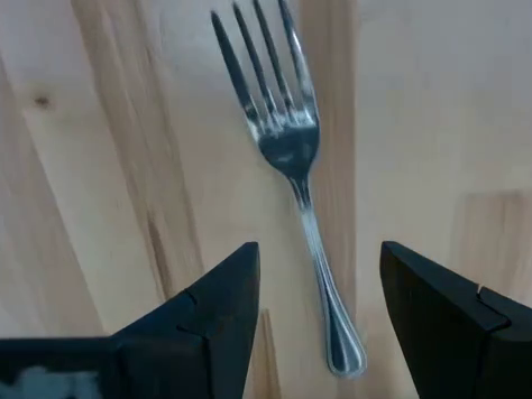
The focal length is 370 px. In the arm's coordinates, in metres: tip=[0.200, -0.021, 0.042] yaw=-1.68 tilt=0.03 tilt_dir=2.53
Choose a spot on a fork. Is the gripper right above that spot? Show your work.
Fork: pixel (285, 129)
Spot straight below the gripper: (320, 195)
Offset right in the image ≈ -0.014 m
Offset up in the image ≈ 0.030 m
Image right, in the arm's axes = (cos(yaw), sin(yaw)) = (cos(-1.68), sin(-1.68)) = (-0.109, -0.994)
Image up, in the arm's axes = (-sin(yaw), cos(yaw)) = (0.994, -0.109)
Move = offset right × image right + offset up × image up = -0.014 × (-0.109, -0.994) + 0.030 × (0.994, -0.109) = (0.031, 0.011) m
Goal = tip + move = (0.200, -0.021) + (0.031, 0.011) = (0.231, -0.010) m
Length of the move = √(0.031² + 0.011²) = 0.033 m
Lined up (within 0.02 m)? 0.033 ≥ 0.02, so no
